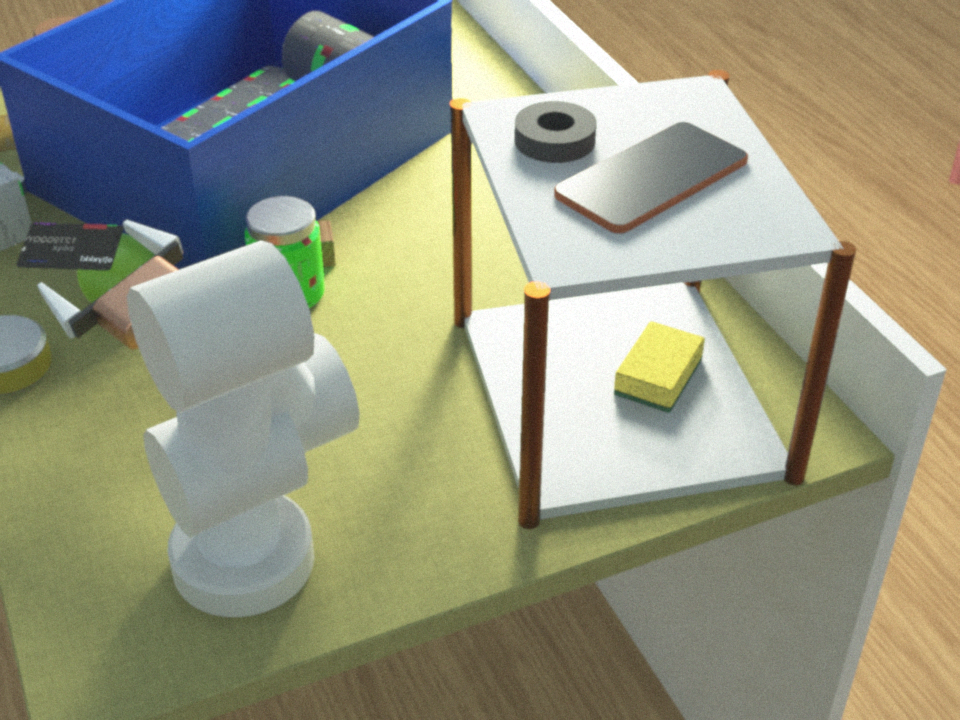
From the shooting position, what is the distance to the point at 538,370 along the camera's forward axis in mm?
1022

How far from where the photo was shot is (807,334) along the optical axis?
1286 mm

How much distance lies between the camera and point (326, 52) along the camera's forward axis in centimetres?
152.5

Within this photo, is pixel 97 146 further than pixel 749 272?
Yes

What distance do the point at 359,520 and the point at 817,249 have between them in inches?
17.31

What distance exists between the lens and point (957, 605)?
1.977 metres

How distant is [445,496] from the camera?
3.829 feet

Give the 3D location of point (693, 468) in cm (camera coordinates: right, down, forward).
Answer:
(18.7, 9.5, 117.6)

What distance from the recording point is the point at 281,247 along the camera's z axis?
51.29 inches

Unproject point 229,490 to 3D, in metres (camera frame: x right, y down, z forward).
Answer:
(-0.184, 0.096, 0.989)

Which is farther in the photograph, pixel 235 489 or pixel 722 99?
pixel 722 99

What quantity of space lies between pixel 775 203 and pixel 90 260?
59.6 cm

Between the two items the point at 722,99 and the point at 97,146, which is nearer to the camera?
the point at 722,99

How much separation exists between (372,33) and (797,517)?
0.752m

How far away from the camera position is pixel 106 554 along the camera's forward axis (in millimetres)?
1117

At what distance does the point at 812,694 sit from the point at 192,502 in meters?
0.802

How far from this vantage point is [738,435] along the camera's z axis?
1207 millimetres

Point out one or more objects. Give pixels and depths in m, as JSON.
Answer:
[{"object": "card", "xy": [70, 246], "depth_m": 1.206}, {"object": "sponge", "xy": [659, 366], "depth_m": 1.236}]
